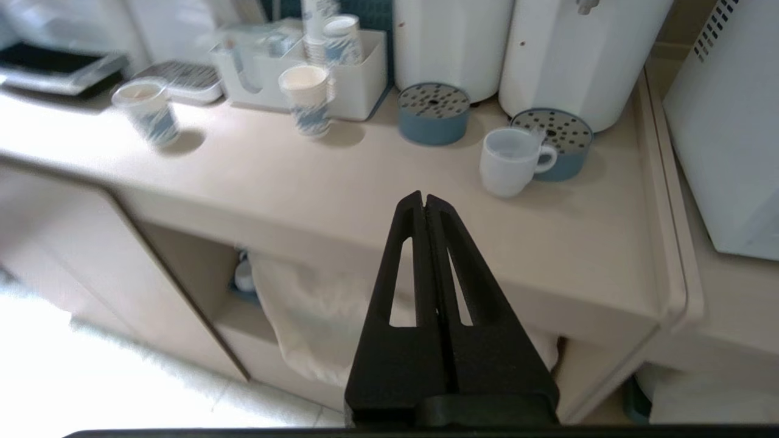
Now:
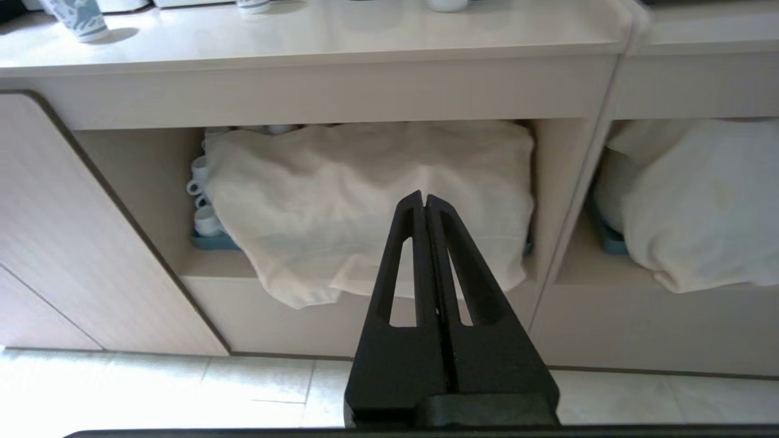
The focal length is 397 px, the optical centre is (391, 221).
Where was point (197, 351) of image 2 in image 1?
[221, 370]
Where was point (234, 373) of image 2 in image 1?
[249, 397]
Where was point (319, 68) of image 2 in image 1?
[351, 246]
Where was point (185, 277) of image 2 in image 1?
[217, 325]
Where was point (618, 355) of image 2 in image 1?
out of view
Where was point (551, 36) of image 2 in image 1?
[591, 281]
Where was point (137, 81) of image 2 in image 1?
[190, 207]
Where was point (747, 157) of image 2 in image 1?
out of view
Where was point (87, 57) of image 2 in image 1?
[153, 175]
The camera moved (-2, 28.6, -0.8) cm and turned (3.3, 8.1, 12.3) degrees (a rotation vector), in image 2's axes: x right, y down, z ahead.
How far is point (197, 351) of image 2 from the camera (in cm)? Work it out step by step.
In image 1: (221, 370)
Lens distortion: small
Without the rotation = (221, 370) rotated by (-3.3, -8.1, -12.3) degrees = (188, 451)
Disparity in y = 451 - 351 = 100 px
Pixels from centre = 451 - 221 = 230 px
Depth = (focal length × move down - pixels from centre × move ahead) / disparity = (397 × 28.6 - 230 × (-0.8)) / 100 = (11354.2 - (-184)) / 100 = 11538.2 / 100 = 115.4 cm
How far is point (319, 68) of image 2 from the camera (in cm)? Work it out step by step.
In image 1: (351, 246)
Lens distortion: small
Without the rotation = (351, 246) rotated by (-3.3, -8.1, -12.3) degrees = (302, 284)
Disparity in y = 284 - 68 = 216 px
Pixels from centre = 284 - 221 = 63 px
Depth = (focal length × move down - pixels from centre × move ahead) / disparity = (397 × 28.6 - 63 × (-0.8)) / 216 = (11354.2 - (-50.4)) / 216 = 11404.6 / 216 = 52.8 cm
